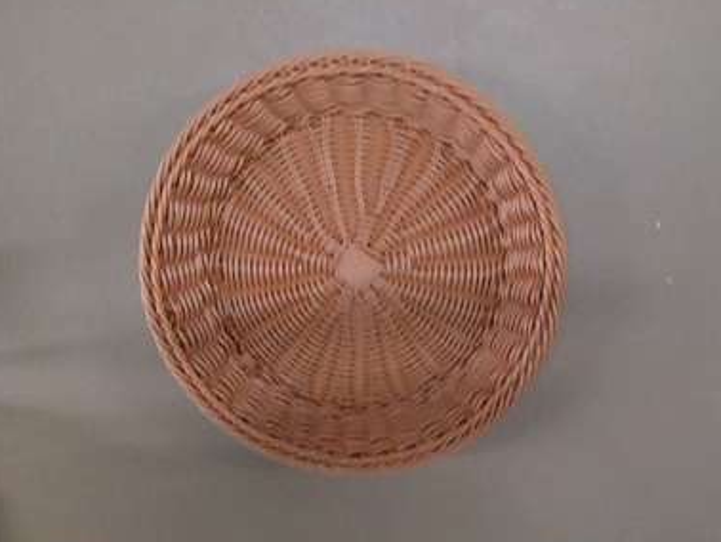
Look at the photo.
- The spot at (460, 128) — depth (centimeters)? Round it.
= 51
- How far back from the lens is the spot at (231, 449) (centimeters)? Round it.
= 60
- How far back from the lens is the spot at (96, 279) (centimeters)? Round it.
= 58
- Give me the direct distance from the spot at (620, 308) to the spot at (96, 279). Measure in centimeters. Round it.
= 40
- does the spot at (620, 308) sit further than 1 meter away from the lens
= no
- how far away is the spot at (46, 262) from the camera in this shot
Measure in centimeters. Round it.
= 58
